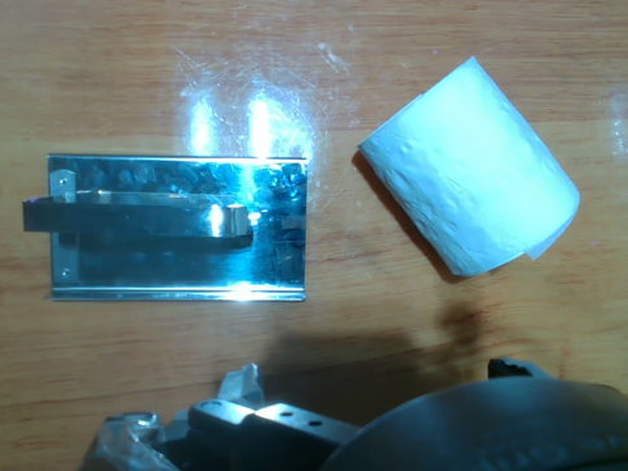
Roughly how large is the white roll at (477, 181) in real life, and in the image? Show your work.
Actual span: about 11.6 cm
Edge pixels: (414, 99), (536, 257)
Apparent span = sqrt((536 - 414)^2 + (257 - 99)^2) = 200 px
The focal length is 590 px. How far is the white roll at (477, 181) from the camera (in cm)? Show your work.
Distance = focal length * actual span / apparent span = 590 * 11.6 / 200 = 34.2 cm
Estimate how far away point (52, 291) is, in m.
0.426
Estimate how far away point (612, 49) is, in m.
0.421
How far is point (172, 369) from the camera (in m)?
0.429
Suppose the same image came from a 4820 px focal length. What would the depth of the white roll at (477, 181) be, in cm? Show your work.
Distance = focal length * actual span / apparent span = 4820 * 11.6 / 200 = 279.6 cm
